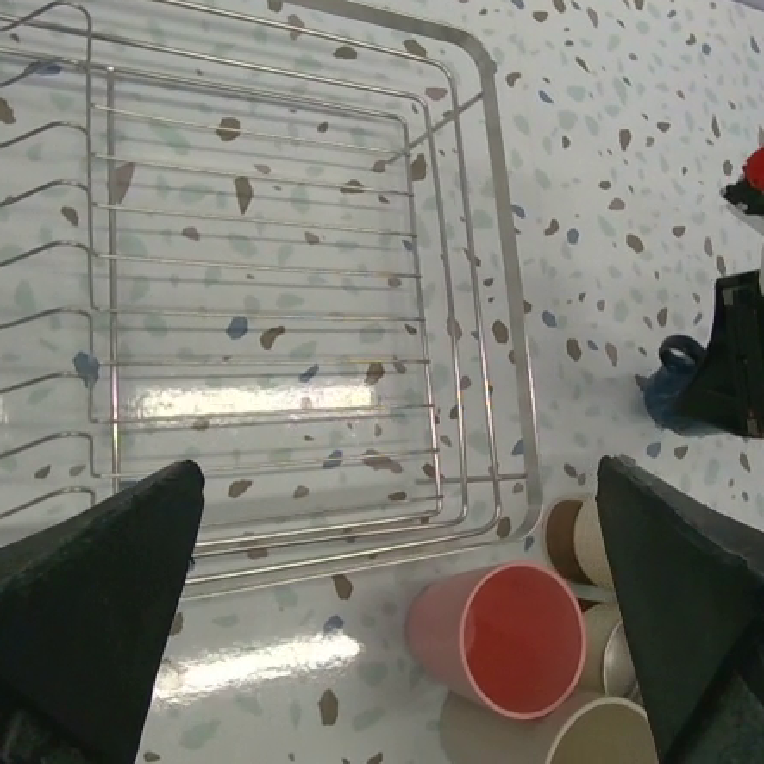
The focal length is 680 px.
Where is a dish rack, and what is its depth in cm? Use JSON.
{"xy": [190, 228], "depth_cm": 42.0}
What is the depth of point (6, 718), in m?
0.078
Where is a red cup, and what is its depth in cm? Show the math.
Pixel: (497, 633)
Edge pixels: (423, 591), (580, 670)
Apparent span = √((580 − 423)² + (670 − 591)²) = 176 px
True span ≈ 10.4 cm
Depth = focal length × true span / apparent span = 680 × 10.4 / 176 = 40.2 cm
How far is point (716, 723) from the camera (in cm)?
8.8
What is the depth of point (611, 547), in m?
0.135
